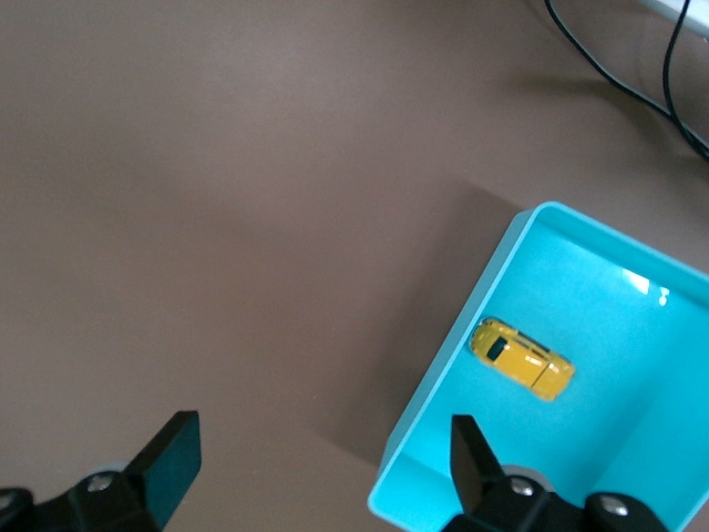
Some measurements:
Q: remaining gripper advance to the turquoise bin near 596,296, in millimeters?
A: 270 mm
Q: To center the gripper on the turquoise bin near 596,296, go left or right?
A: right
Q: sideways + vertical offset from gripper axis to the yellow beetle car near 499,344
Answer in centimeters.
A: right by 15.3 cm, down by 4.5 cm
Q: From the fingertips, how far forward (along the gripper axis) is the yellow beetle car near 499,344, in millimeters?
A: 253 mm
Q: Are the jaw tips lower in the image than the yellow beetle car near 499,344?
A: yes
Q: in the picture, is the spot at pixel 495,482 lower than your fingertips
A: yes
